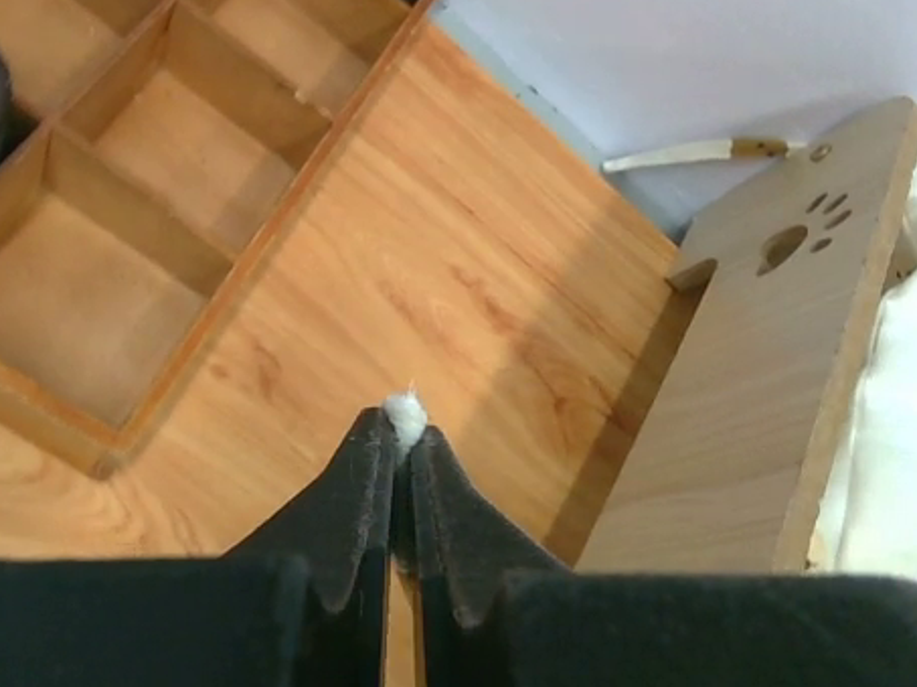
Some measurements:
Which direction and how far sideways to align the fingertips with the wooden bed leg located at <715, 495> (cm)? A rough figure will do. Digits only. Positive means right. 11
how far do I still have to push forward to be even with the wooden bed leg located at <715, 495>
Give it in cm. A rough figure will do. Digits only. 6
